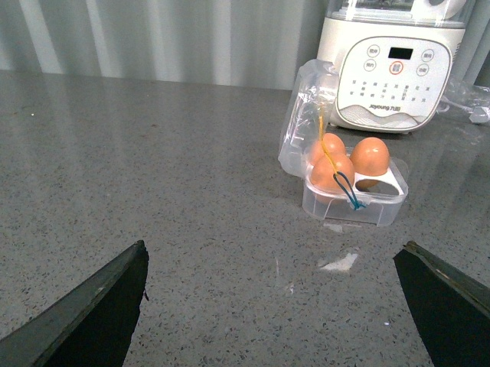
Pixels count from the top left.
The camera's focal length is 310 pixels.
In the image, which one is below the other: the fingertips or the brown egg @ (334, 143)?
In the image, the fingertips are below the brown egg @ (334, 143).
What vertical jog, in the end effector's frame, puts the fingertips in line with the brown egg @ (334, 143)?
It's 5.4 centimetres down in the gripper's frame.
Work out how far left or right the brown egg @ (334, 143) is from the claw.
Should be 8.8 centimetres to the right.
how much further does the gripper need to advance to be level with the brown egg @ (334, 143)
23.3 centimetres from the fingertips.
